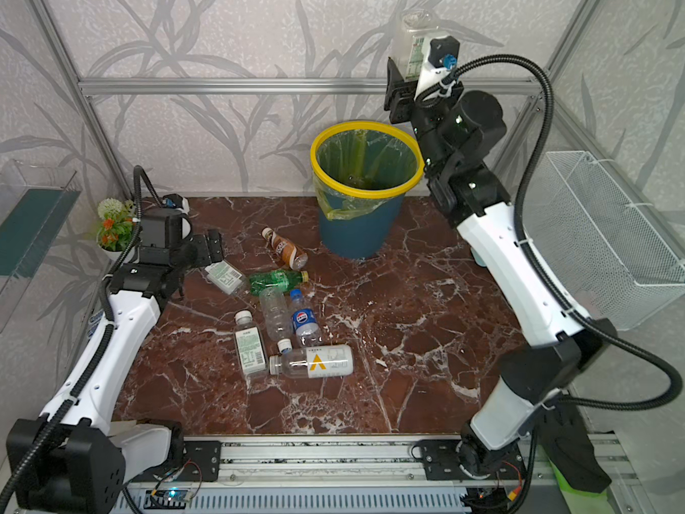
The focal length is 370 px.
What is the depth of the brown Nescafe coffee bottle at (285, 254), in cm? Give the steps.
Real size ≈ 13.7 cm
Opposite edges: (266, 241), (304, 268)
Size in the image = √((304 − 266)² + (268 − 241)²) = 47 px
Depth = focal length × real size / size in the image = 370 × 13.7 / 47 = 107.9 cm
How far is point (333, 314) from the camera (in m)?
0.969
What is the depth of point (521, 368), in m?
0.479
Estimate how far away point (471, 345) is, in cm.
92.1
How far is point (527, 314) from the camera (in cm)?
46.7
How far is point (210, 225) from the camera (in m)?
1.172
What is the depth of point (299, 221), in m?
1.173
